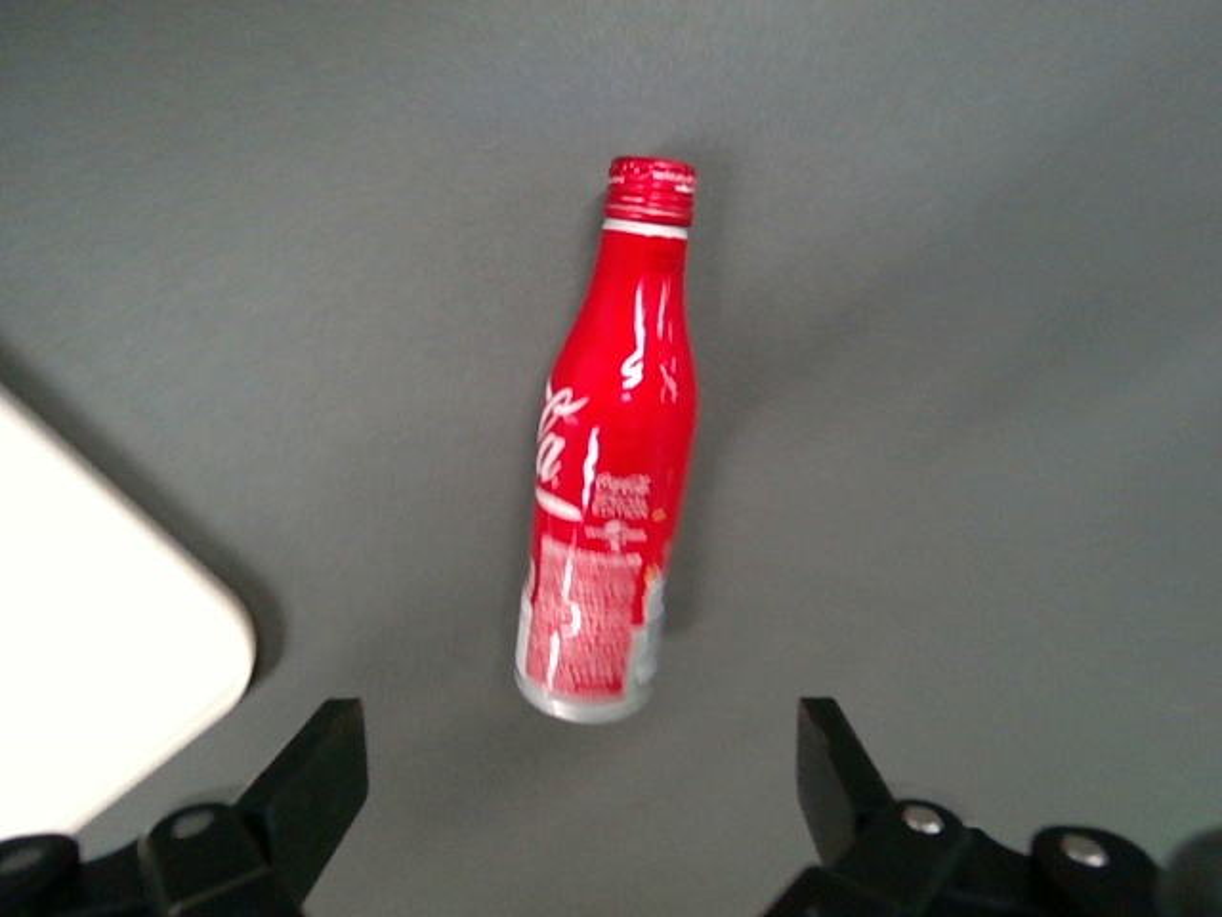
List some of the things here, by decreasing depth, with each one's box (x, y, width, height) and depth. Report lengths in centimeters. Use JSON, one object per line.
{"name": "white rectangular object", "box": [0, 388, 256, 453], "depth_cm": 27.3}
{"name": "red aluminum bottle", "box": [516, 157, 181, 567], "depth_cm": 21.2}

